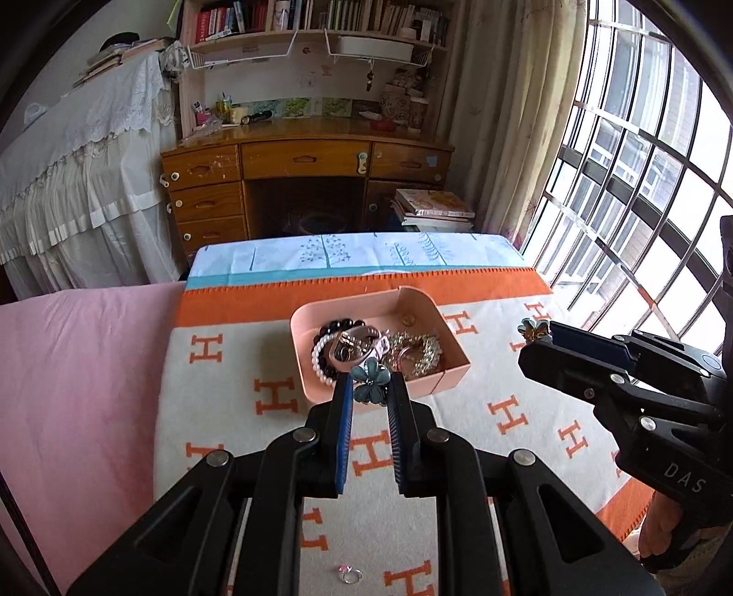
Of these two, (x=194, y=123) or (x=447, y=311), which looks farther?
(x=194, y=123)

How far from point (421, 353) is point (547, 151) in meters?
0.694

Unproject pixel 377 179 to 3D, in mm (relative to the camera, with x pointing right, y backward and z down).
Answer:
(49, -1038, -520)

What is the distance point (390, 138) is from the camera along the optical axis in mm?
916

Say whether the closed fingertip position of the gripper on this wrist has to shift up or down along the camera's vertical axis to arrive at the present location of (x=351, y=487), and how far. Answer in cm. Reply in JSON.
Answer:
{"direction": "down", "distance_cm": 13.4}

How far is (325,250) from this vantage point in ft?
1.581

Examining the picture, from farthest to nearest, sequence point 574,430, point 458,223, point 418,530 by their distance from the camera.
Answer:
point 458,223
point 574,430
point 418,530

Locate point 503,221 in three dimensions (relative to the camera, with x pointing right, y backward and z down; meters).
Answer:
(0.435, -0.781, -0.280)

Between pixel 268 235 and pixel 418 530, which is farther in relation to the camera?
pixel 268 235

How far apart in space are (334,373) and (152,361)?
15.28 inches

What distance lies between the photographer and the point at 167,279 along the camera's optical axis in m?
1.094

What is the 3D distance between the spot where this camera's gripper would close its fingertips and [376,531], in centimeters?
18.4

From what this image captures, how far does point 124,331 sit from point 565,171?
1.387 m

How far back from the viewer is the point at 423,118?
3.431 ft

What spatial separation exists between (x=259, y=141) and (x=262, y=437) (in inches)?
38.80

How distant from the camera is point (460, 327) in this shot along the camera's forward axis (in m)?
0.386

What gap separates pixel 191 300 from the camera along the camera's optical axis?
0.366 m

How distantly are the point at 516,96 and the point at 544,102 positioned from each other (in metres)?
0.104

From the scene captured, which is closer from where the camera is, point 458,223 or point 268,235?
point 458,223

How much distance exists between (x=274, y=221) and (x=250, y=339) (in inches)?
44.26

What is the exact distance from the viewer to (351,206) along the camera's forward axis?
1.308m

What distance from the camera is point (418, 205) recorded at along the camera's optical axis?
0.863 meters

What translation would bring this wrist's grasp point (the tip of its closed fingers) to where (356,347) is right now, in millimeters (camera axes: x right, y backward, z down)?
(-9, -185, 6)

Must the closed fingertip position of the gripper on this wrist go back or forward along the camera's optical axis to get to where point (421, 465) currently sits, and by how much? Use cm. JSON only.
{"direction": "back", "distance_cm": 6.0}

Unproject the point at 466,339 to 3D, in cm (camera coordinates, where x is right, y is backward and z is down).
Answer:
(14.0, -37.1, 4.0)

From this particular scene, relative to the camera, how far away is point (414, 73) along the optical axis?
3.347ft

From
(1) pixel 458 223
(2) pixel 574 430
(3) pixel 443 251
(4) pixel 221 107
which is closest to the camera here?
(2) pixel 574 430
